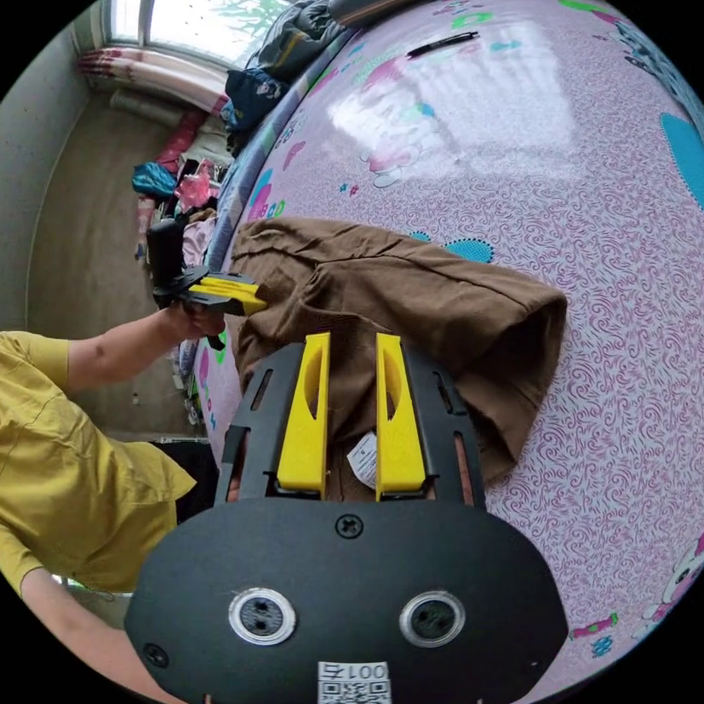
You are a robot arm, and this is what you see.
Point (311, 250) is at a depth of 11.3 inches.
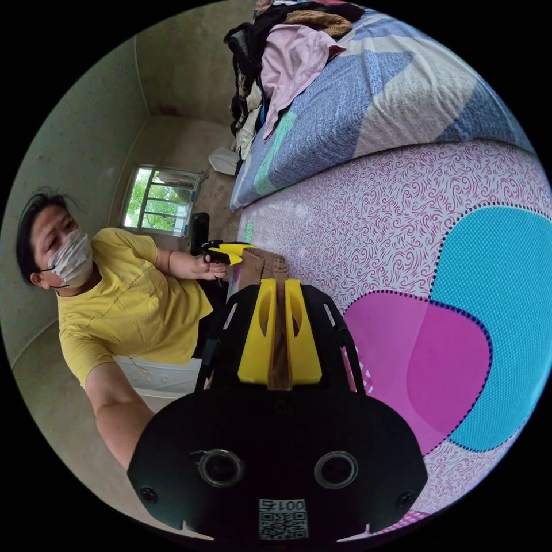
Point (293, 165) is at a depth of 9.8 inches.
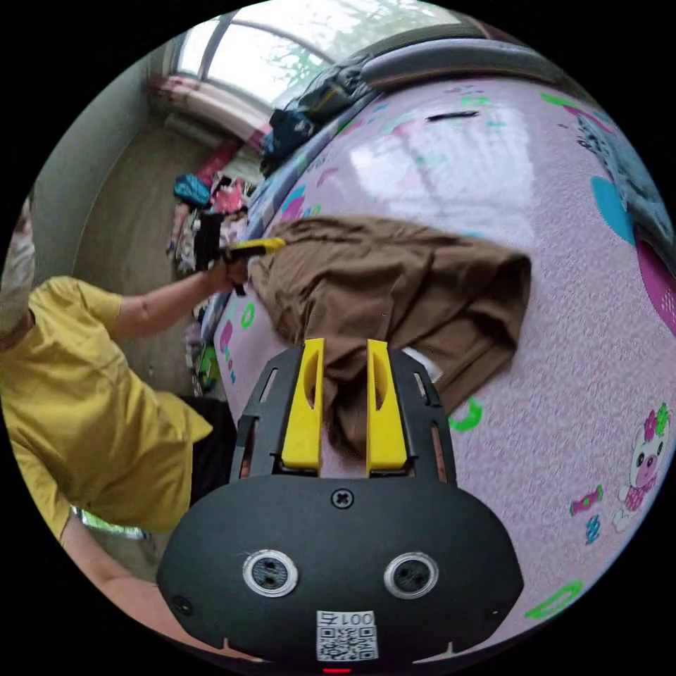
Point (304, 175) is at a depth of 25.1 inches.
